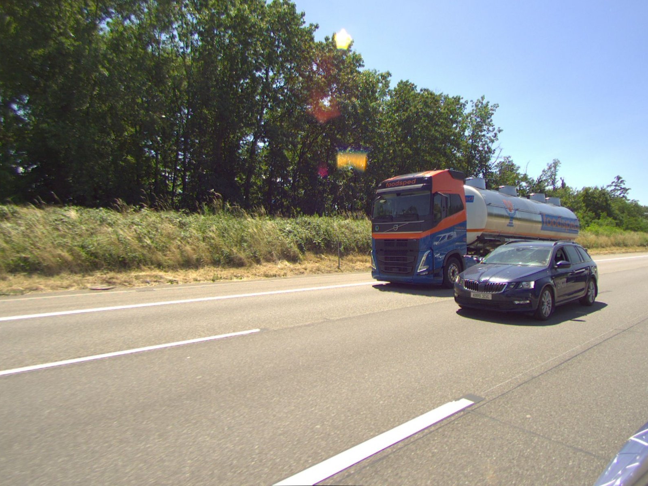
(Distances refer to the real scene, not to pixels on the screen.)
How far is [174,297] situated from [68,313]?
267 centimetres

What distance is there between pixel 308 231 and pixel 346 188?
15.2m

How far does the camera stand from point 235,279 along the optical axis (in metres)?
14.5

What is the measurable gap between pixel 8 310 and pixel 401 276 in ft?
32.9

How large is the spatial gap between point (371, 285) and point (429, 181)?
3.62m

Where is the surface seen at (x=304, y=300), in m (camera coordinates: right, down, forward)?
(-0.46, 1.33, 9.64)

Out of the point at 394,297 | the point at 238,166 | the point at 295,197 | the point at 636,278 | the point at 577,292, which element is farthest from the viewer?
the point at 295,197

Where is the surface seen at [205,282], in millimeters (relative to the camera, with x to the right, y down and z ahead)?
(-4010, 1279, 13613)

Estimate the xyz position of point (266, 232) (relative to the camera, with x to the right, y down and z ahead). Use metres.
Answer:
(-2.67, -0.47, 18.62)

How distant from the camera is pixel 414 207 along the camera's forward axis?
1402 centimetres

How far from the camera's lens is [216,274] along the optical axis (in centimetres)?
1441

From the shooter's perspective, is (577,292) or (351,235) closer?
(577,292)

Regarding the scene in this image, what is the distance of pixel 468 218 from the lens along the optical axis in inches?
516

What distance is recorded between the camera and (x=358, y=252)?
21.5 metres

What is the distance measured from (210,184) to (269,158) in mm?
12306

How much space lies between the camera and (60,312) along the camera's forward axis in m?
8.42

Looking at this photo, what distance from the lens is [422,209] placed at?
1446cm

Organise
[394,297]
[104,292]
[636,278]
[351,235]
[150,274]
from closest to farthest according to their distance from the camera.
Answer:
[394,297], [104,292], [150,274], [636,278], [351,235]

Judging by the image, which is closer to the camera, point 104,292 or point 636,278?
point 104,292

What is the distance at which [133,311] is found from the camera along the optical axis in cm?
815

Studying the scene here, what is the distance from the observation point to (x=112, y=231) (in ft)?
46.4

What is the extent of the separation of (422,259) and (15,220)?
13375mm

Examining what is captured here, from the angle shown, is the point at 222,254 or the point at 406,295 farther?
the point at 222,254
